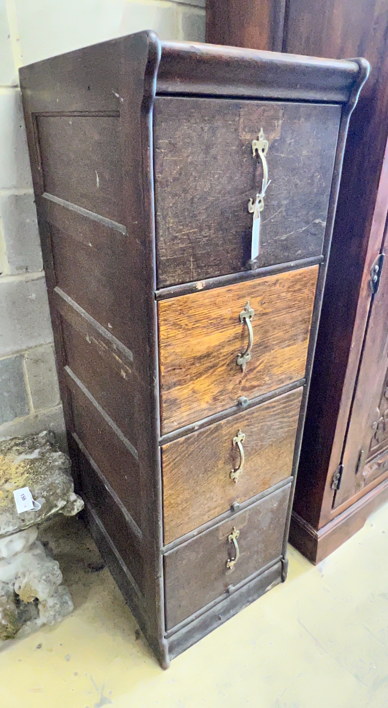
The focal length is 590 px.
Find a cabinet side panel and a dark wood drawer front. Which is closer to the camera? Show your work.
Cabinet side panel: pixel (105, 291), depth ≈ 116.1 cm
Dark wood drawer front: pixel (234, 177), depth ≈ 101.1 cm
Compare the depths: 101.1 < 116.1
Closer to the camera: dark wood drawer front
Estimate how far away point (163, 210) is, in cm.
94.8
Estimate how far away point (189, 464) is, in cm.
120.2
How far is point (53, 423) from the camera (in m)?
1.72
